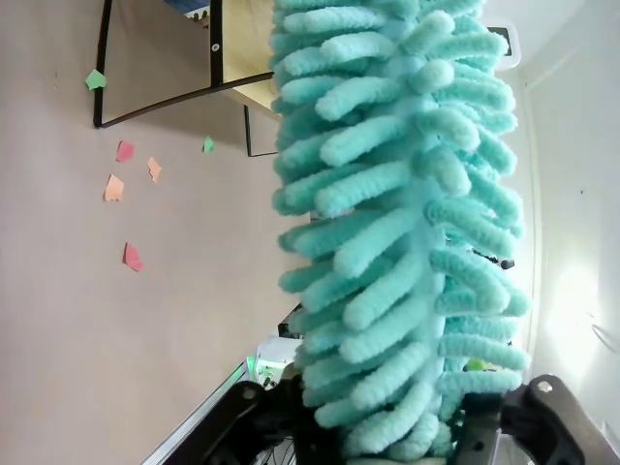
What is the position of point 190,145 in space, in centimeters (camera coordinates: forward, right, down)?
(50.2, -18.2, -14.0)

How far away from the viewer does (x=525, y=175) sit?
2.804 metres

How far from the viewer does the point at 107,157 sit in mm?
335

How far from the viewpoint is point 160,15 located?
40.7 cm

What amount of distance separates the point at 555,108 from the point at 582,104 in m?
0.404

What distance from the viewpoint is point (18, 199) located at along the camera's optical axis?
0.225 m

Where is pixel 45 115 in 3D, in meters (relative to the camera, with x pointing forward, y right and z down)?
(0.247, -0.247, -0.114)

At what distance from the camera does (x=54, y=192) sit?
266mm

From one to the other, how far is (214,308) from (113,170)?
0.288m

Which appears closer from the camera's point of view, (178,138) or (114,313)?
(114,313)

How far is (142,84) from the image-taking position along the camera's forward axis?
0.387 m

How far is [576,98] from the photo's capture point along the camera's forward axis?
6.387ft

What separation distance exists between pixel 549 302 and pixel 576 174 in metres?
1.186

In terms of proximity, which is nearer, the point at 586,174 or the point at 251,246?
the point at 251,246

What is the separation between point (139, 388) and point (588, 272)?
9.200 feet

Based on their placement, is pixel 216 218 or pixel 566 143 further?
pixel 566 143

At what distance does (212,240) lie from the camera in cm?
56.2
